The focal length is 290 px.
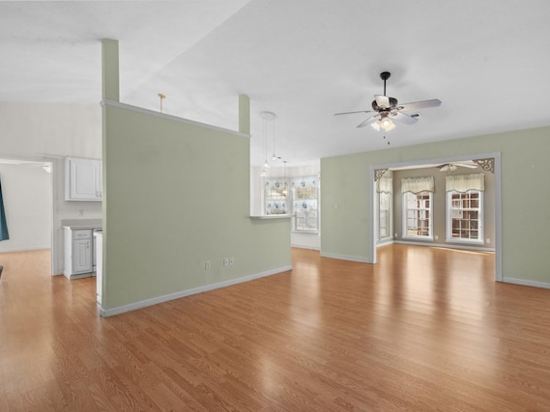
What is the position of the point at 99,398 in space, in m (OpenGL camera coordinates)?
(-1.12, -1.23, -1.89)

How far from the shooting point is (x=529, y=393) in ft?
6.18

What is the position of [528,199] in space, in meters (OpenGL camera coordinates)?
(4.03, 0.11, -4.59)

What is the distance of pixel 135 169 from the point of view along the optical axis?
347 cm

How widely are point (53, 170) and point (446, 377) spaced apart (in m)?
6.34

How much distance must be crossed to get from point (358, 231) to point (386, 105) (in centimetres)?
407

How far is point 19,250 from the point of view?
25.6 feet

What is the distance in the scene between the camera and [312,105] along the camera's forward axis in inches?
177

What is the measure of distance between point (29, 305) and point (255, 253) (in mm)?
3004

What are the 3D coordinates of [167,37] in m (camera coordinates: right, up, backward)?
(-1.13, 1.78, -3.11)

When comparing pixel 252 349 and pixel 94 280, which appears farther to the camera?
pixel 94 280

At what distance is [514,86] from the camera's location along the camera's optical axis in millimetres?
3349

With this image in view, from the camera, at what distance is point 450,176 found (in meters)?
8.49

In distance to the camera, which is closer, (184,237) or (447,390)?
(447,390)

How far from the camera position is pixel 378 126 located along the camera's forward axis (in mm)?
3262

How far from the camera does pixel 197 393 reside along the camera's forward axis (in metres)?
1.94

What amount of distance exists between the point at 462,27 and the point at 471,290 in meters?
3.52

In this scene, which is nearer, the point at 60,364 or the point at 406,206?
the point at 60,364

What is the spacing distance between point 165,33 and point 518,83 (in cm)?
392

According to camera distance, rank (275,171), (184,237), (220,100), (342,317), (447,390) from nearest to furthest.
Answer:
(447,390), (342,317), (184,237), (220,100), (275,171)

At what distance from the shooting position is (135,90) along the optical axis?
4.65 metres

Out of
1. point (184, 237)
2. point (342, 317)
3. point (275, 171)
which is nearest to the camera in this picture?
point (342, 317)

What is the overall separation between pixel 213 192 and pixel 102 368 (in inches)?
99.6
